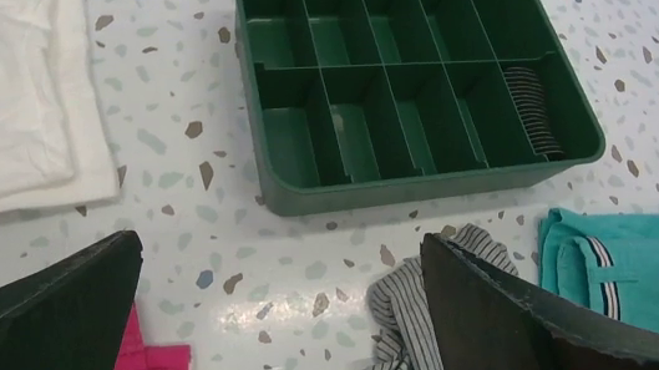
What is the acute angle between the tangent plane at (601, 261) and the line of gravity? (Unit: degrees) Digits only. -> 83
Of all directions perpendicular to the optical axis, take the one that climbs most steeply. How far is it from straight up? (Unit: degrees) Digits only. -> 63
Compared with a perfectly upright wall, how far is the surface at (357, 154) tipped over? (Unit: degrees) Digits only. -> 90
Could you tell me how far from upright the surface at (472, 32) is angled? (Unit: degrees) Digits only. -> 1
